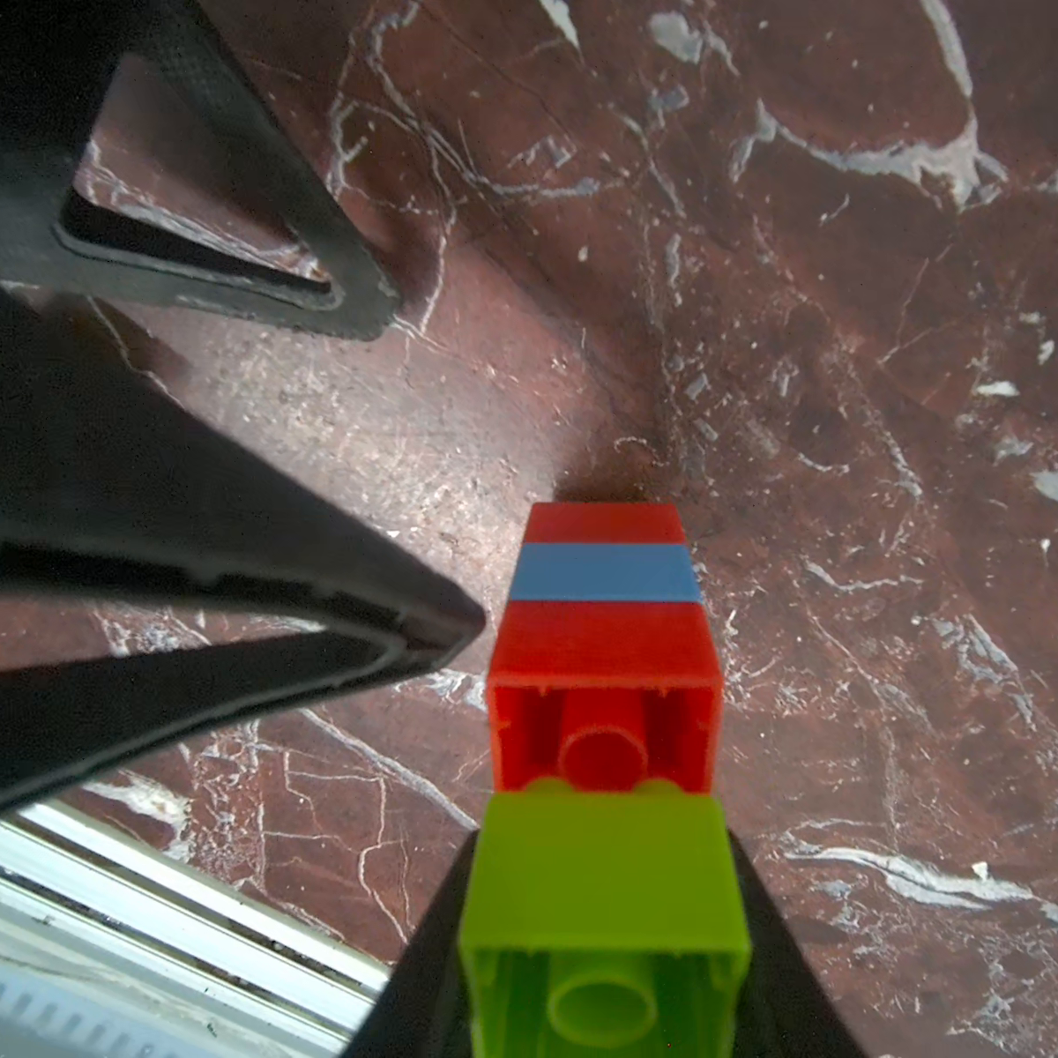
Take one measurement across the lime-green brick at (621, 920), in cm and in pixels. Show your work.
Actual size ≈ 3.2 cm
Opposite edges: (461, 920), (745, 920)
Apparent size = 745 − 461 = 284 px
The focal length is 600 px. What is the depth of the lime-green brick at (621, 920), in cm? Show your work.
Distance = focal length × actual size ÷ apparent size = 600 × 3.2 ÷ 284 = 6.8 cm
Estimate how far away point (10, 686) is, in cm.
6.9
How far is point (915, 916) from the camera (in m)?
0.244
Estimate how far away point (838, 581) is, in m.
0.187
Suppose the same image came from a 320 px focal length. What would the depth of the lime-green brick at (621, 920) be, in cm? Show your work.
Distance = focal length × actual size ÷ apparent size = 320 × 3.2 ÷ 284 = 3.6 cm
